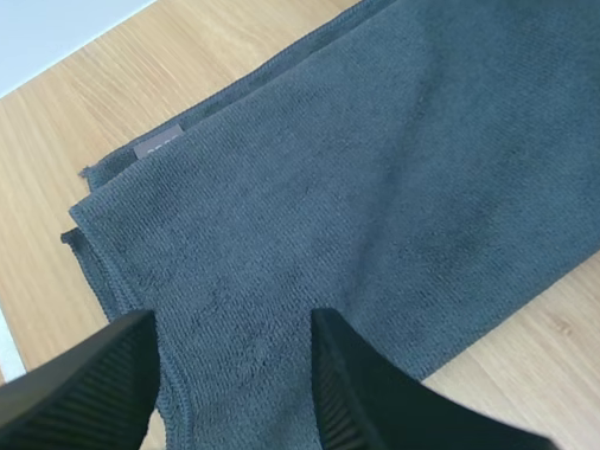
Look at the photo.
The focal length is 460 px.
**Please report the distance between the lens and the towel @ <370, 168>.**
Around 24.8 cm.

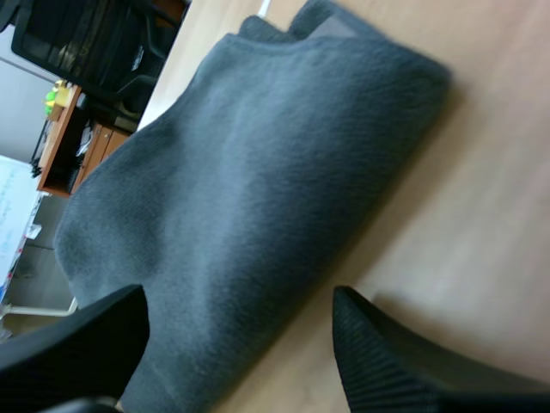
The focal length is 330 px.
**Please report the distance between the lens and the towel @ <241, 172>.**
Around 14.0 cm.

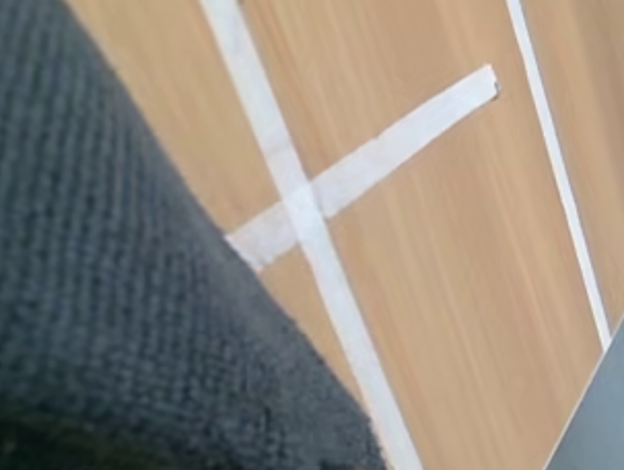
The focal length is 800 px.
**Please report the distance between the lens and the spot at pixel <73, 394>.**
Around 9.6 cm.

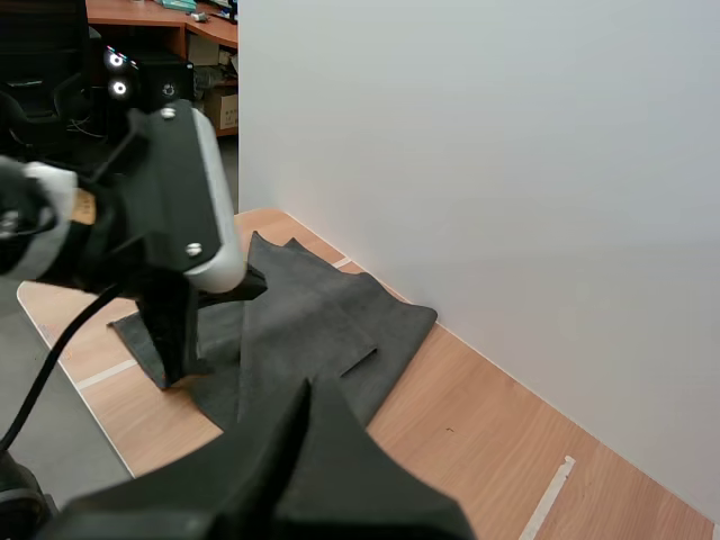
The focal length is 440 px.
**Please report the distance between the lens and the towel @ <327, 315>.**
Around 64.1 cm.

